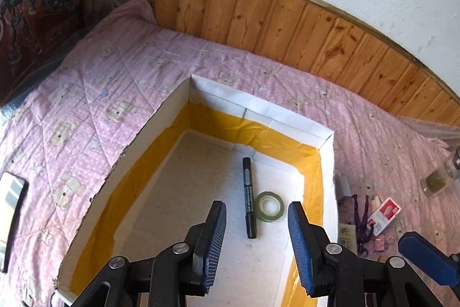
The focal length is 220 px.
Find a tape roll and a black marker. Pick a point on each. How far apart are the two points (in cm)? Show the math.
Tape roll: at (268, 204), depth ≈ 32.4 cm
Black marker: at (247, 163), depth ≈ 35.2 cm
Gap in the image plane ≈ 7.0 cm
Depth gap = 35.2 - 32.4 = 2.8 cm
Straight-line distance = sqrt(gap in the image plane^2 + depth gap^2) = sqrt(7.0^2 + 2.8^2) = 7.5 cm
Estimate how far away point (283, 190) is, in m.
0.350
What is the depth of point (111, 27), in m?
0.463
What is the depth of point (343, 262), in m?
0.068
